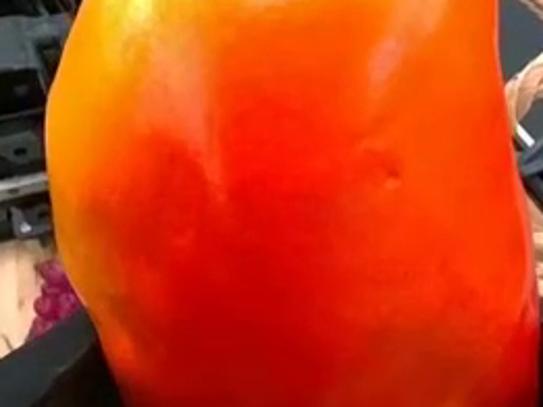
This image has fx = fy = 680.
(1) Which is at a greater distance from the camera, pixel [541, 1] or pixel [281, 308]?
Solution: That would be pixel [541, 1].
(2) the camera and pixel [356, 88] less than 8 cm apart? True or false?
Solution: True
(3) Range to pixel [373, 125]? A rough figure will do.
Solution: 7 cm.
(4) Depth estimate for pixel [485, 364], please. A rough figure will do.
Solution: Around 8 cm.
